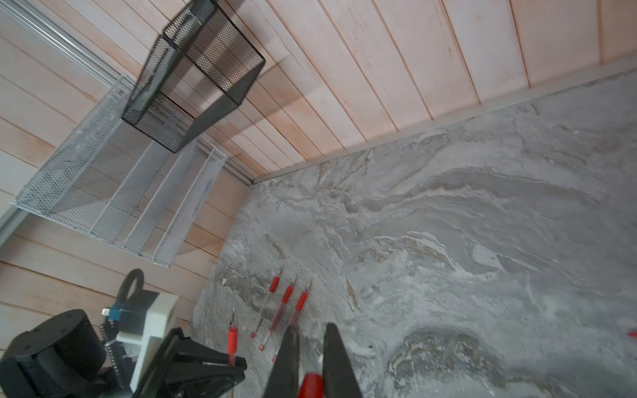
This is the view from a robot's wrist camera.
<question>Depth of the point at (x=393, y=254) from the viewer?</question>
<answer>About 39.2cm from the camera.</answer>
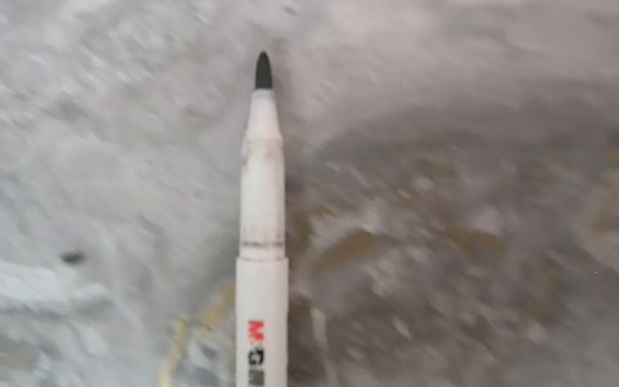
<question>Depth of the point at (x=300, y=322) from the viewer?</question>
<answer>About 9.6cm from the camera.</answer>
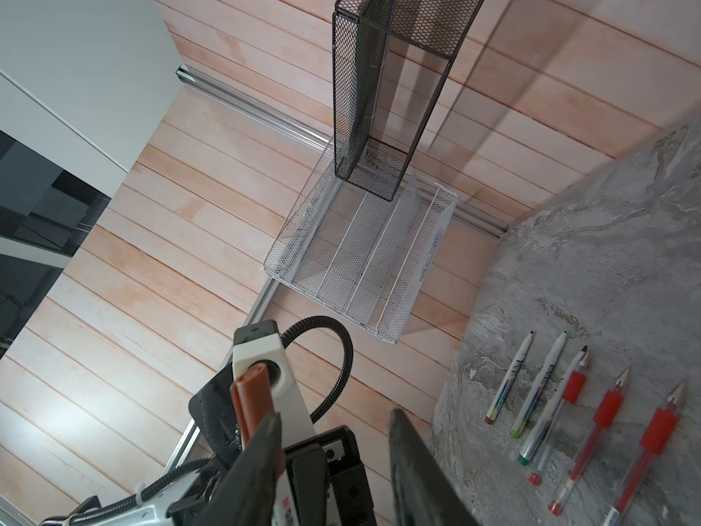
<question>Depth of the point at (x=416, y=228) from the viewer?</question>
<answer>About 68.1cm from the camera.</answer>
